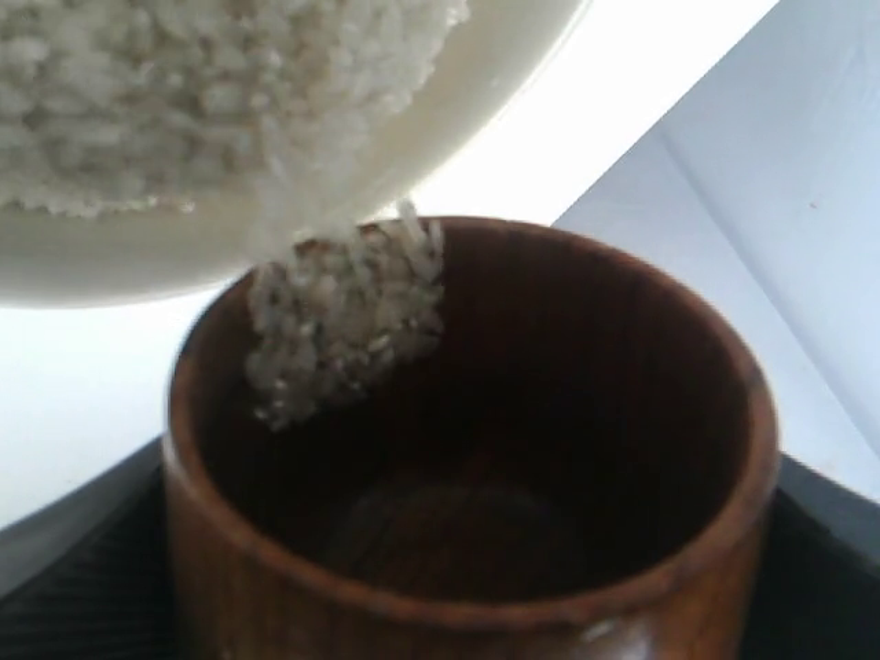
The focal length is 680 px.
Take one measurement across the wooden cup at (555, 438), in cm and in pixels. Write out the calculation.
Real size ≈ 7.1 cm
Opposite edges: (168, 438), (777, 438)
Apparent size = 777 − 168 = 609 px
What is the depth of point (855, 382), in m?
0.483
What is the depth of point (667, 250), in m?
0.515
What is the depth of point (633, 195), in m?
0.522
